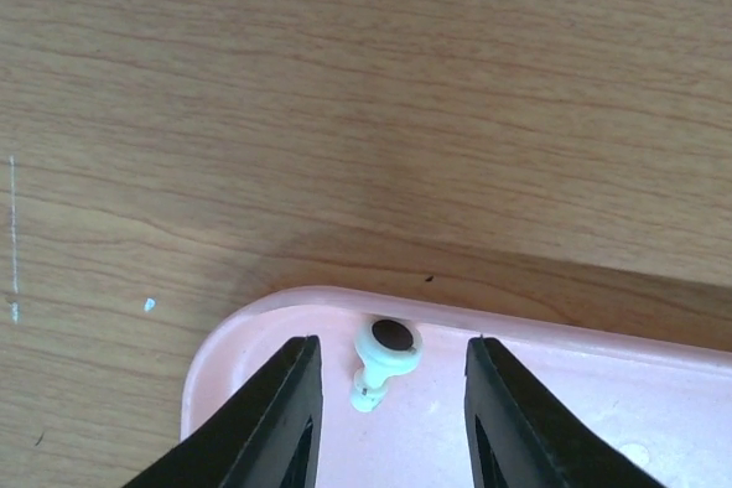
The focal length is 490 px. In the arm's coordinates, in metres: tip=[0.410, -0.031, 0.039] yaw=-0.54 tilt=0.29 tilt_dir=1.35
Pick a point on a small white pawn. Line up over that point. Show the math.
Small white pawn: pixel (389, 346)
Going straight down, the gripper lands at: (400, 343)
Error right in the image ≈ -0.002 m
Error up in the image ≈ 0.000 m
Image right, in the arm's axes = (cos(yaw), sin(yaw)) = (cos(-0.54), sin(-0.54)) = (0.858, -0.514)
Image up, in the arm's axes = (-sin(yaw), cos(yaw)) = (0.514, 0.858)
Move = error right × image right + error up × image up = -0.002 × (0.858, -0.514) + 0.000 × (0.514, 0.858) = (-0.002, 0.001) m
Target = tip + move = (0.410, -0.031) + (-0.002, 0.001) = (0.408, -0.030) m
Length of the move = √((-0.002)² + 0.001²) = 0.002 m
Lined up already (within 0.02 m)? 0.002 < 0.02, so yes
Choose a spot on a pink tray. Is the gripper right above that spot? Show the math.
Pink tray: pixel (702, 416)
Going straight down, the gripper lands at: (400, 343)
Error right in the image ≈ 0.071 m
Error up in the image ≈ -0.021 m
Image right, in the arm's axes = (cos(yaw), sin(yaw)) = (cos(-0.54), sin(-0.54)) = (0.858, -0.514)
Image up, in the arm's axes = (-sin(yaw), cos(yaw)) = (0.514, 0.858)
Move = error right × image right + error up × image up = 0.071 × (0.858, -0.514) + (-0.021) × (0.514, 0.858) = (0.050, -0.055) m
Target = tip + move = (0.410, -0.031) + (0.050, -0.055) = (0.460, -0.086) m
Length of the move = √(0.050² + (-0.055)²) = 0.074 m
Lined up (within 0.02 m)? 0.074 ≥ 0.02, so no
